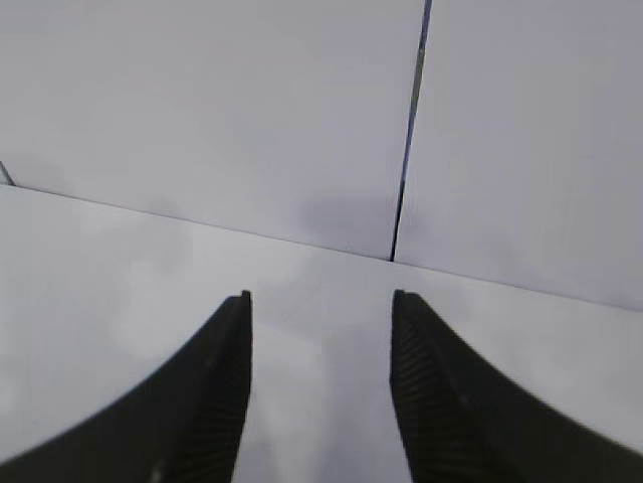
> Point (138, 53) or point (48, 162), which one's closer?
Point (138, 53).
> point (169, 98) vs point (178, 227), which is further away
Point (178, 227).
> Work out how far point (192, 414) is from the camera's viewpoint. (Unit: inches)
2.8 in.
> the depth at point (288, 169)? (Unit: inches)
15.4 in.
> Report the depth value at point (437, 86). (Unit: inches)
11.9 in.
> Point (48, 162) to point (169, 98), how far? (Unit: inches)
7.3 in.
> Please compute the straight-line distance between point (437, 86) and point (178, 227). (Unit: inches)
11.0 in.
> Give me the direct distance from point (138, 53) to point (192, 414). (Unit: inches)
13.3 in.
